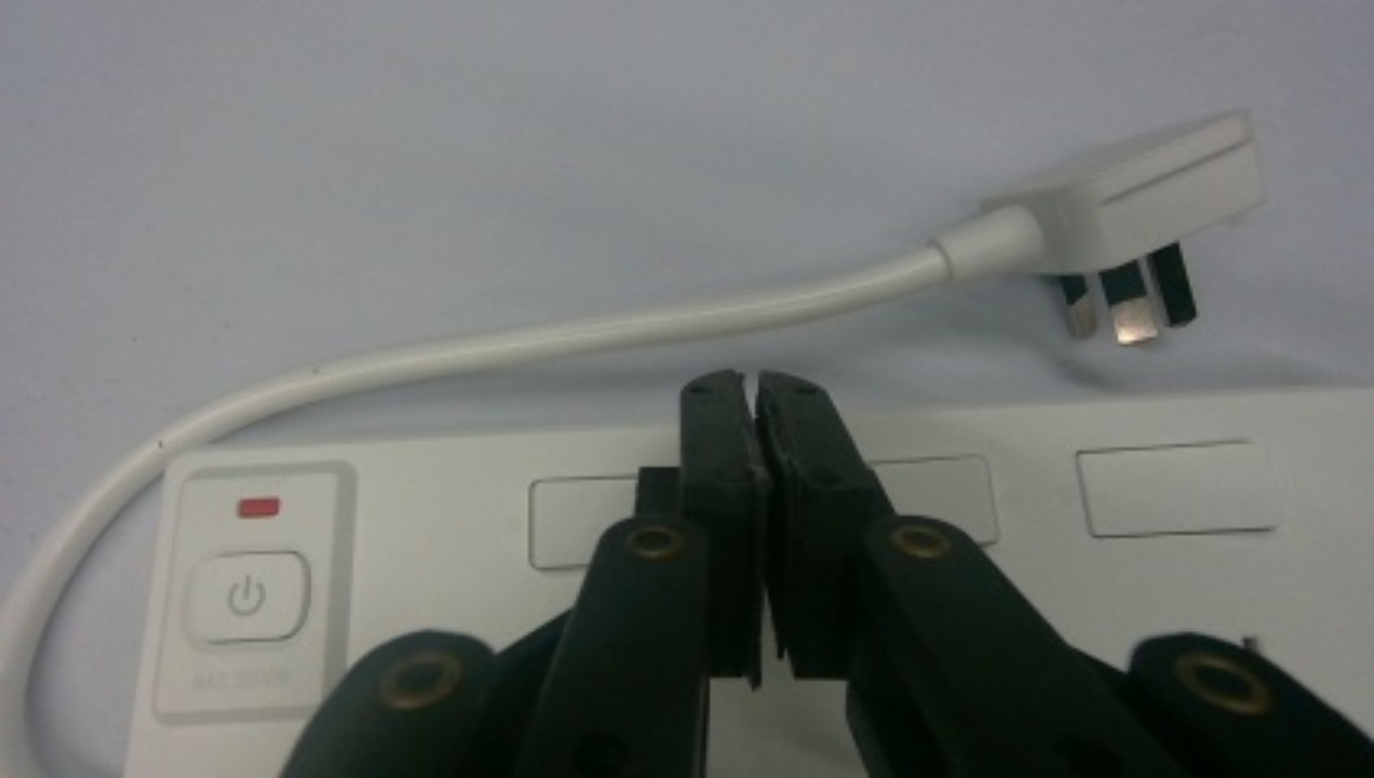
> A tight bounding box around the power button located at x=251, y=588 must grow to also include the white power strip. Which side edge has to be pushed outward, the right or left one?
right
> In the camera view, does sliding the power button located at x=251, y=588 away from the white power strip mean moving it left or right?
left
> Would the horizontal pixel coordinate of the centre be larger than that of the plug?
no
